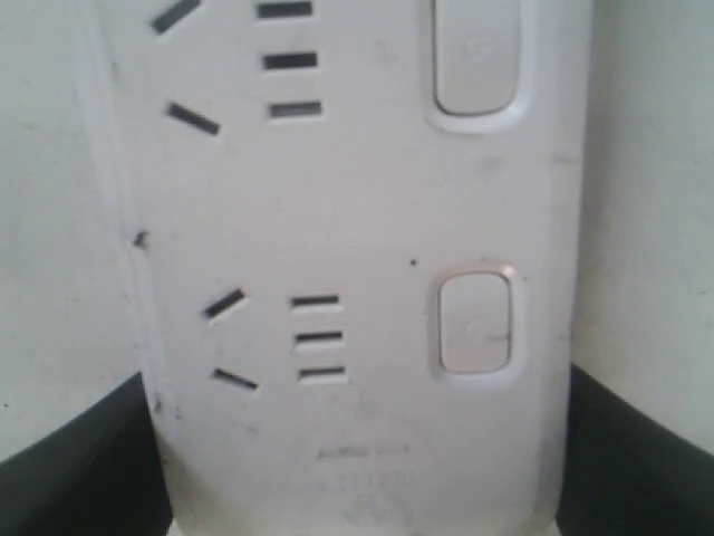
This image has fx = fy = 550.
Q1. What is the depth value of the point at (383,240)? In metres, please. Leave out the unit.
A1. 0.071

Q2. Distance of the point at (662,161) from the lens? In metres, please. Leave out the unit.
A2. 0.103

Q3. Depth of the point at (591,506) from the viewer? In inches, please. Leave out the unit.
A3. 3.3

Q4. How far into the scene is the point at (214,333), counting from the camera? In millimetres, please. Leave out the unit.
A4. 76

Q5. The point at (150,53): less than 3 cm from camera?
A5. No.

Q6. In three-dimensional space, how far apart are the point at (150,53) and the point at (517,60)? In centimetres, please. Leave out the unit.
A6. 4.3

